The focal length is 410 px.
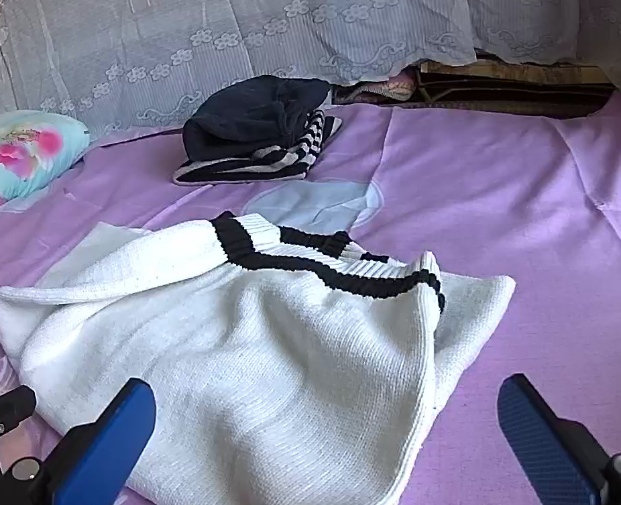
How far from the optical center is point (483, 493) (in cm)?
15.1

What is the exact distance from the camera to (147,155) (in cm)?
69.5

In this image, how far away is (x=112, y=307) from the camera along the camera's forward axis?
0.898 ft

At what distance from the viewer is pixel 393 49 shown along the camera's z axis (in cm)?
71.7

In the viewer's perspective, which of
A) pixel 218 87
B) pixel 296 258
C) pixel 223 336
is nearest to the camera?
pixel 223 336

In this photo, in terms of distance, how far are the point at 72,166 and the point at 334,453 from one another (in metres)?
0.862

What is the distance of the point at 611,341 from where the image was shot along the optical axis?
0.681 feet

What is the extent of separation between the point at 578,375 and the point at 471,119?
502mm

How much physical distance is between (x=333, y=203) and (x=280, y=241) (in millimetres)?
107

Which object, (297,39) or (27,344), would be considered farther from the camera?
(297,39)

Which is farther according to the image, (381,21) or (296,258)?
(381,21)

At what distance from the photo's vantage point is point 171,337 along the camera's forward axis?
237 millimetres

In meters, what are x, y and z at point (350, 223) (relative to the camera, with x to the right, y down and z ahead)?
(0.038, -0.028, 0.395)

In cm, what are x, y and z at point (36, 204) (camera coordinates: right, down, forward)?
(-47.2, -8.4, 59.3)

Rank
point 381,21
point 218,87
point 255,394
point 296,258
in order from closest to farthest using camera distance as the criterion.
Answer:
1. point 255,394
2. point 296,258
3. point 381,21
4. point 218,87

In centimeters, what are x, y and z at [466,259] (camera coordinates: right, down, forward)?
(12.5, 0.5, 31.5)

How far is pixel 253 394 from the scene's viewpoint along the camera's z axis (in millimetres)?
197

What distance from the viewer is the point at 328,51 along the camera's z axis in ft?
2.472

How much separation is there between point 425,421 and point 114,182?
23.48 inches

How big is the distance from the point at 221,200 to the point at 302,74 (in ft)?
1.400

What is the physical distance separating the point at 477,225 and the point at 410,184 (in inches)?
4.87

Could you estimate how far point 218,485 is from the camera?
0.159 meters

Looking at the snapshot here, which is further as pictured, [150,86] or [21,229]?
[150,86]
